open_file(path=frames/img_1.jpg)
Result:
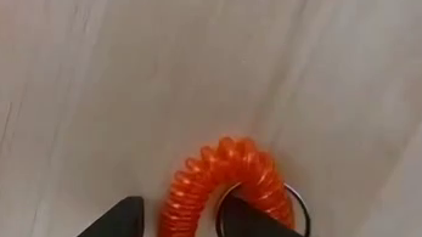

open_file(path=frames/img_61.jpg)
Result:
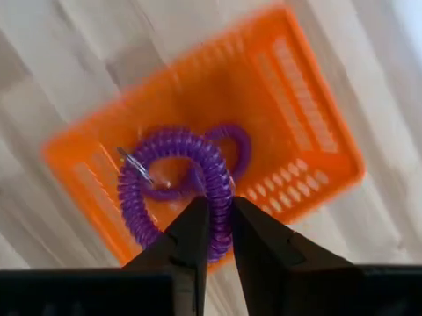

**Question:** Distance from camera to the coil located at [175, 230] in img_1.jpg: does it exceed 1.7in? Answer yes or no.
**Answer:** yes

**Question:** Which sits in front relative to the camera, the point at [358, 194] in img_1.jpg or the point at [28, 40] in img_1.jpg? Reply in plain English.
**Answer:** The point at [28, 40] in img_1.jpg, I think.

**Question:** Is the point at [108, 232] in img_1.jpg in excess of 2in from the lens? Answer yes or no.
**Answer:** yes

